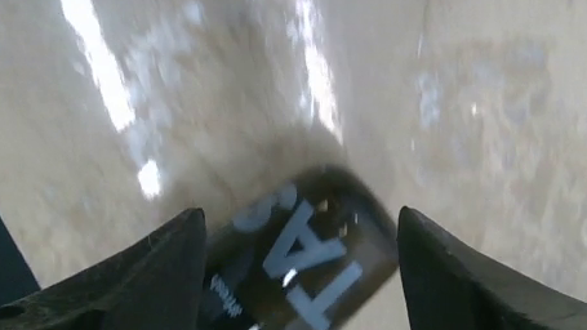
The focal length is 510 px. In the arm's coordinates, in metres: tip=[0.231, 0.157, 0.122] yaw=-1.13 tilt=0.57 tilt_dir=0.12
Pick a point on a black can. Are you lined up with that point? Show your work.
Black can: pixel (302, 258)
Spot straight below the gripper: (257, 115)
Offset right in the picture ≈ 0.009 m
Offset up in the picture ≈ -0.043 m
Picture right, in the arm's axes = (cos(yaw), sin(yaw)) = (cos(-1.13), sin(-1.13)) = (0.427, -0.904)
Picture up, in the arm's axes = (-sin(yaw), cos(yaw)) = (0.904, 0.427)
Move = offset right × picture right + offset up × picture up = 0.009 × (0.427, -0.904) + (-0.043) × (0.904, 0.427) = (-0.035, -0.026) m
Target = tip + move = (0.231, 0.157) + (-0.035, -0.026) = (0.196, 0.131) m
Length of the move = √((-0.035)² + (-0.026)²) = 0.044 m
Lined up (within 0.02 m)? 0.044 ≥ 0.02, so no
